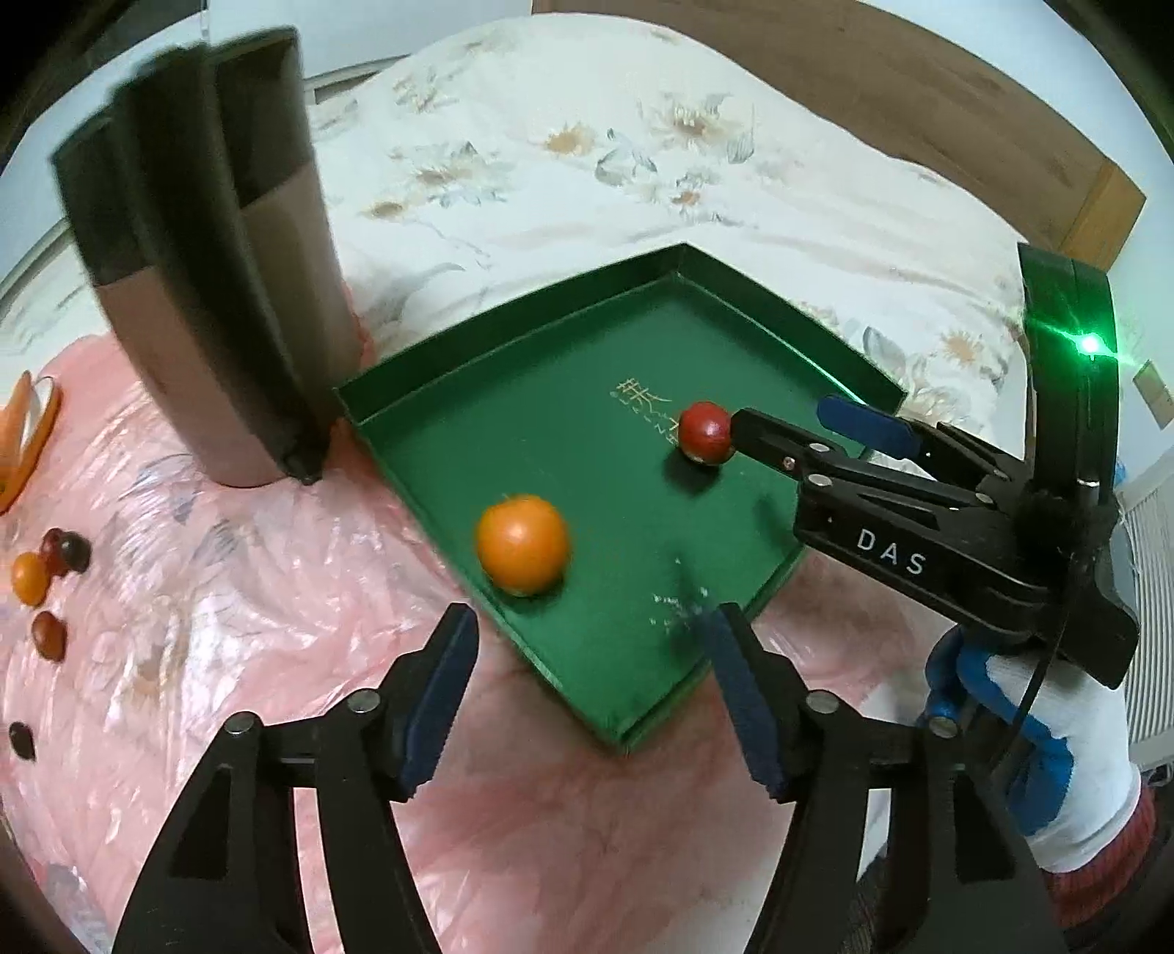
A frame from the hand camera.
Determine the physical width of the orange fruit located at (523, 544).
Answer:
4 cm
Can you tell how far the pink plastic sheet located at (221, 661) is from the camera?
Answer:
15 cm
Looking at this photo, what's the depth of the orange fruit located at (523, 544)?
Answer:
17 cm
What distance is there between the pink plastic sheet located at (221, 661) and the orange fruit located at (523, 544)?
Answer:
16 cm
